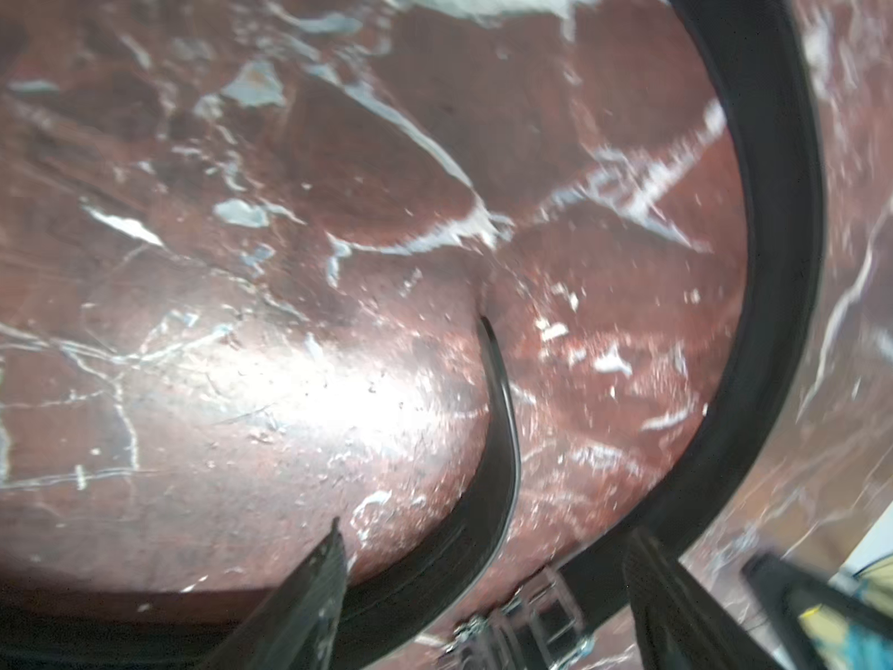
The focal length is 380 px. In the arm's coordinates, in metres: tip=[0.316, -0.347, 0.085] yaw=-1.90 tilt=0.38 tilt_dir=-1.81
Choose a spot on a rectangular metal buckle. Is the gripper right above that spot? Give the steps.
Rectangular metal buckle: pixel (530, 636)
Where the gripper would land: (424, 396)
Gap right in the image ≈ 0.043 m
Gap up in the image ≈ -0.144 m
Image right, in the arm's axes = (cos(yaw), sin(yaw)) = (cos(-1.90), sin(-1.90)) = (-0.323, -0.946)
Image up, in the arm's axes = (-sin(yaw), cos(yaw)) = (0.946, -0.323)
Move = gap right × image right + gap up × image up = 0.043 × (-0.323, -0.946) + (-0.144) × (0.946, -0.323) = (-0.150, 0.006) m
Target = tip + move = (0.316, -0.347) + (-0.150, 0.006) = (0.166, -0.341) m
Distance to move = √((-0.150)² + 0.006²) = 0.150 m
Lined up (within 0.02 m)? 0.150 ≥ 0.02, so no
